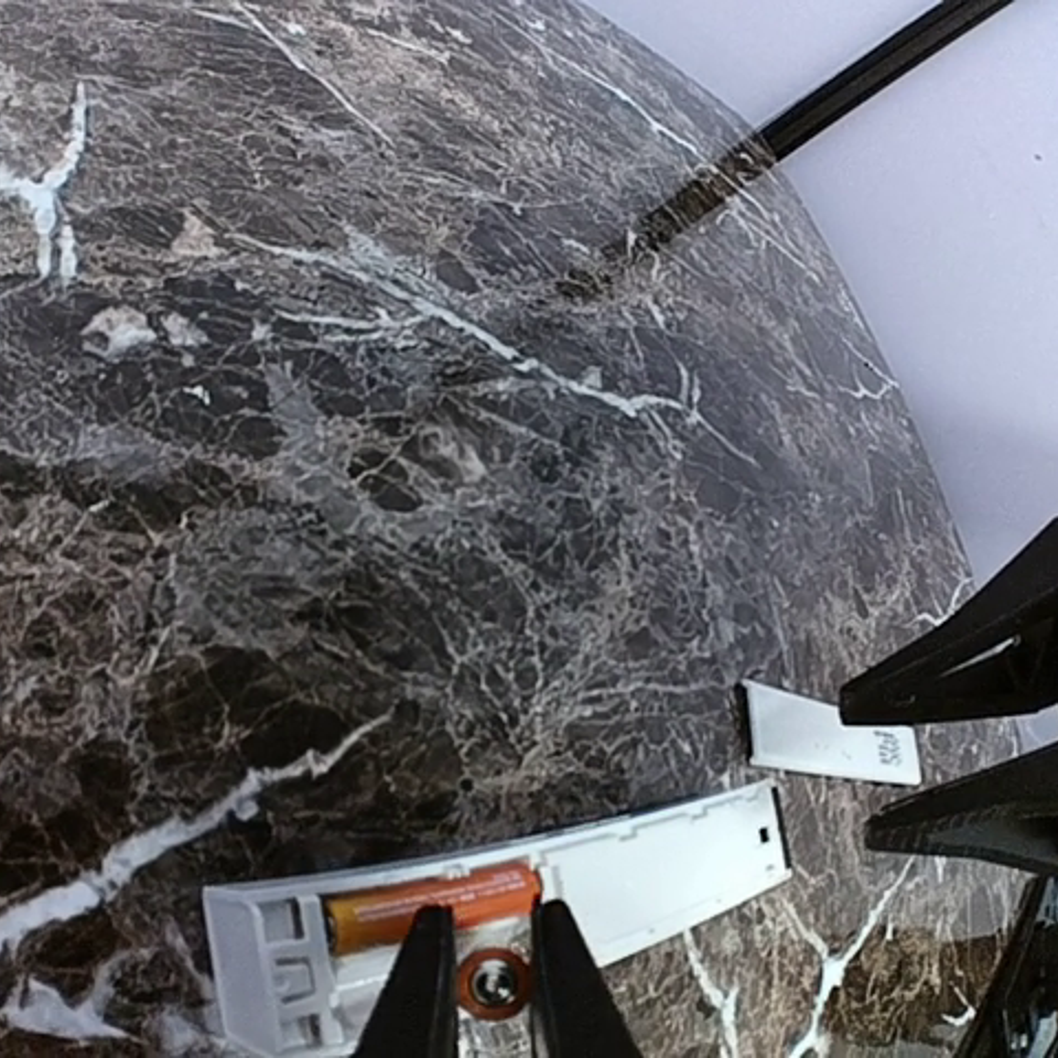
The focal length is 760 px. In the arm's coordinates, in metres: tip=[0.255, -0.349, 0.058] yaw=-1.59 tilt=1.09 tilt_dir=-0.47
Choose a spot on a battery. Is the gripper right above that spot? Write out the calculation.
Battery: at (375, 915)
Going straight down, the gripper lands at: (395, 929)
Error right in the picture ≈ -0.004 m
Error up in the picture ≈ 0.002 m
Picture right, in the arm's axes = (cos(yaw), sin(yaw)) = (cos(-1.59), sin(-1.59)) = (-0.019, -1.000)
Picture up, in the arm's axes = (-sin(yaw), cos(yaw)) = (1.000, -0.019)
Move = error right × picture right + error up × picture up = -0.004 × (-0.019, -1.000) + 0.002 × (1.000, -0.019) = (0.002, 0.004) m
New position = tip + move = (0.255, -0.349) + (0.002, 0.004) = (0.257, -0.345) m
Distance to move = √(0.002² + 0.004²) = 0.004 m
Lined up (within 0.02 m)? 0.004 < 0.02, so yes
